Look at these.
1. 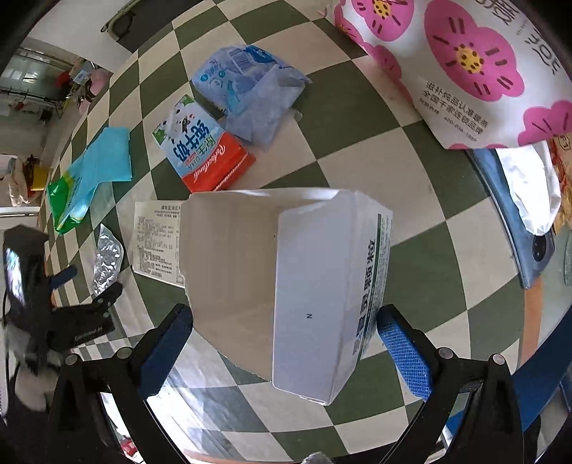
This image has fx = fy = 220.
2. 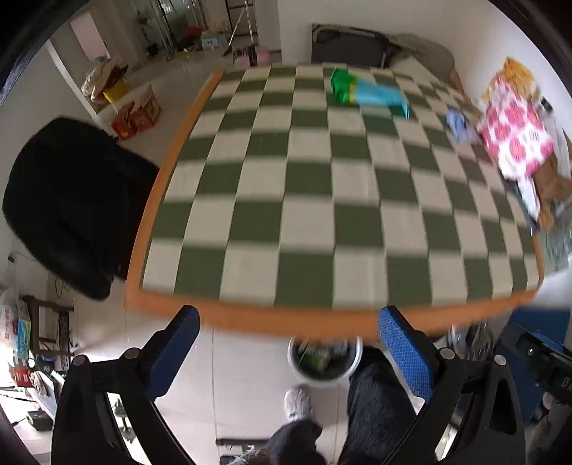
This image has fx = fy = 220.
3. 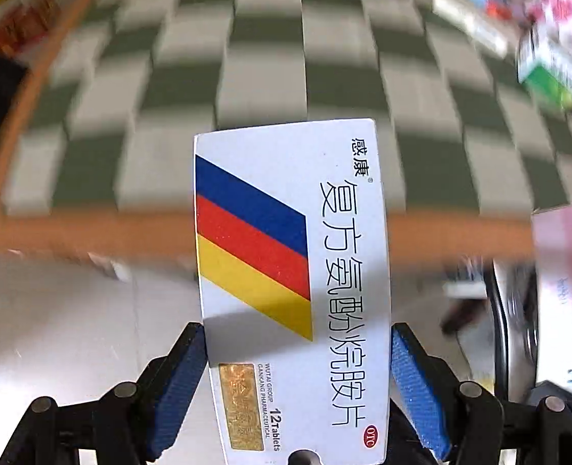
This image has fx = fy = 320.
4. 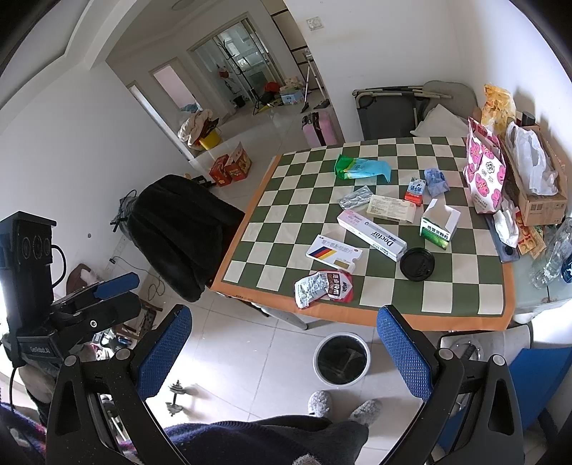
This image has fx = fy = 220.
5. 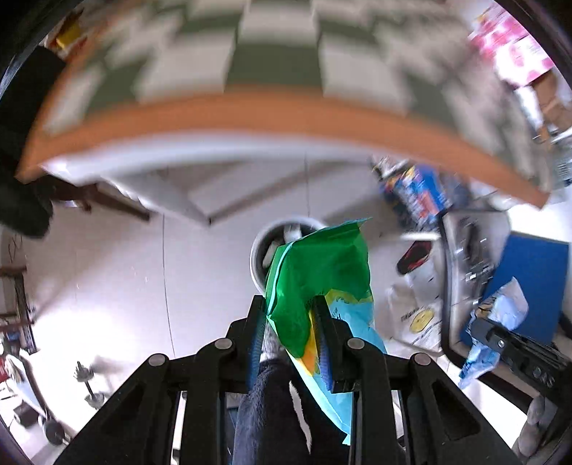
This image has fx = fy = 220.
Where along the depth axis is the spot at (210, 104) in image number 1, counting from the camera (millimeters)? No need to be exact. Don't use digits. one hundred seventy-one millimetres
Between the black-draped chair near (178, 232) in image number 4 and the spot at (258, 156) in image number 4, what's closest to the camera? the black-draped chair near (178, 232) in image number 4
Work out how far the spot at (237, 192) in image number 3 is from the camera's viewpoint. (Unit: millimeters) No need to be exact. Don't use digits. one hundred thirteen millimetres
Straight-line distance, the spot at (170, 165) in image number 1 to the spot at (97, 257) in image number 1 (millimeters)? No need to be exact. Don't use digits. one hundred eighty-four millimetres
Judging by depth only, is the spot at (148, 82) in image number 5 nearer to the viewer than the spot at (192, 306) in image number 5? yes
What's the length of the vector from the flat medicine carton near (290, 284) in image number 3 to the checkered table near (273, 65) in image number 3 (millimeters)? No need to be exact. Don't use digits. two hundred thirty-three millimetres
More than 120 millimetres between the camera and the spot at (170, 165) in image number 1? yes
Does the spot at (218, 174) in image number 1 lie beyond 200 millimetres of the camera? no
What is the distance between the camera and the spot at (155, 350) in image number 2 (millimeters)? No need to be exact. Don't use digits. seventy-four millimetres
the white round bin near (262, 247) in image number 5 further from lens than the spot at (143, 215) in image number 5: no
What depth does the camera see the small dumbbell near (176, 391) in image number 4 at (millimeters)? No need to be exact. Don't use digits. one thousand two hundred twenty-five millimetres
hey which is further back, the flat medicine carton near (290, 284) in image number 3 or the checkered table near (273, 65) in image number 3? the checkered table
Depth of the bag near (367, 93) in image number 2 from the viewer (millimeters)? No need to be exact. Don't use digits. three hundred eighty-six millimetres
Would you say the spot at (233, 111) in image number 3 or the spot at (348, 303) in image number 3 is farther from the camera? the spot at (233, 111) in image number 3
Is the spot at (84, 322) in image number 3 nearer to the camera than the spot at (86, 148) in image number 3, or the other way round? the spot at (86, 148) in image number 3
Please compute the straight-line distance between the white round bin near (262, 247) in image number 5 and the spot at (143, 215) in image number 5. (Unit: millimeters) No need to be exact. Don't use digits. five hundred forty-six millimetres
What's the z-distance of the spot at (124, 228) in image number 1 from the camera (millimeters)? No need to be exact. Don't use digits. two hundred six millimetres
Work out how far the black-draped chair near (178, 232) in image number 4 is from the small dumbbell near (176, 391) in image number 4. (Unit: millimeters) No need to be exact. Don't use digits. one thousand one hundred ninety-two millimetres
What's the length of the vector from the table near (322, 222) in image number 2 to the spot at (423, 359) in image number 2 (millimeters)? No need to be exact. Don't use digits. two hundred fifty-seven millimetres
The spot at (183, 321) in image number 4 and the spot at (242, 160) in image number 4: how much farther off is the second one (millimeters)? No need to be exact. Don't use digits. two thousand two hundred sixty-five millimetres
